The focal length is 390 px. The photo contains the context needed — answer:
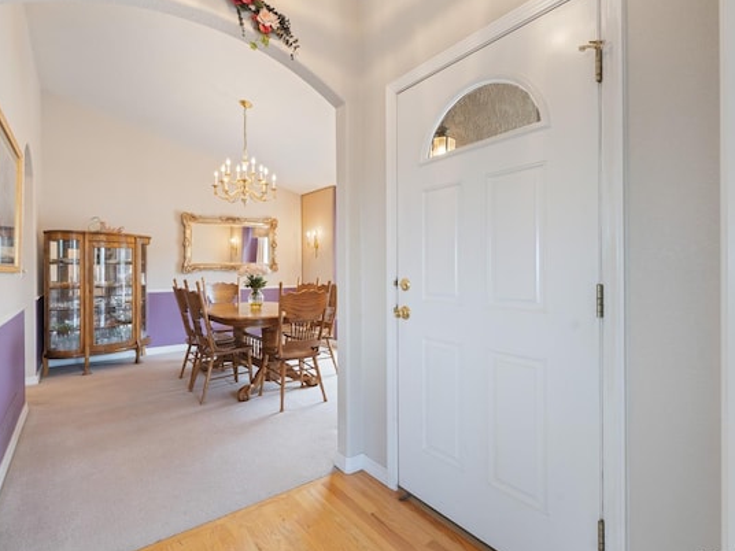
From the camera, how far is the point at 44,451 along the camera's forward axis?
91.6 inches

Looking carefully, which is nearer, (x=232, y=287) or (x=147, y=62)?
(x=147, y=62)

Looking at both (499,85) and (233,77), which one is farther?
(233,77)

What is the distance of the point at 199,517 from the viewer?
1743mm

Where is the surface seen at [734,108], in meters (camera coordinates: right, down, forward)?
(0.82, -0.38, 0.92)

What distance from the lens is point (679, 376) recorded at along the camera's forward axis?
1.11m

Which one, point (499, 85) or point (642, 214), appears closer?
point (642, 214)

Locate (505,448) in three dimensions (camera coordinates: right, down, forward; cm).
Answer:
(53, 67, 153)

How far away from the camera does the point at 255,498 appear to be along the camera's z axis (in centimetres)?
191

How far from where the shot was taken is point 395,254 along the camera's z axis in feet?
6.53

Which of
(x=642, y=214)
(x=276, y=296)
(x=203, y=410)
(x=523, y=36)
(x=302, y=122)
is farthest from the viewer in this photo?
(x=276, y=296)

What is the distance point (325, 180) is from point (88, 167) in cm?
314

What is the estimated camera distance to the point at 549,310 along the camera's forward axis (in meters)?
1.38

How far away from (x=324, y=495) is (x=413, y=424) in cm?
58

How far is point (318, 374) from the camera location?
3.49 m

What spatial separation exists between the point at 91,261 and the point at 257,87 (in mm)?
2717

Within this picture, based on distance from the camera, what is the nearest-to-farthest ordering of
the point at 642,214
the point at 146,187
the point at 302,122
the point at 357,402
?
the point at 642,214 → the point at 357,402 → the point at 302,122 → the point at 146,187

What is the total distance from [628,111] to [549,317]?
2.21 feet

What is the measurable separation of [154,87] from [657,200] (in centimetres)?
461

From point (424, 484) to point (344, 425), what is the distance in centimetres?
55

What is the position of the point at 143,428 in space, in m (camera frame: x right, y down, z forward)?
(-1.64, 1.11, 2.72)

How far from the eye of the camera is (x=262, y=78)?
352 centimetres

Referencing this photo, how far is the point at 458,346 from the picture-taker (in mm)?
1702
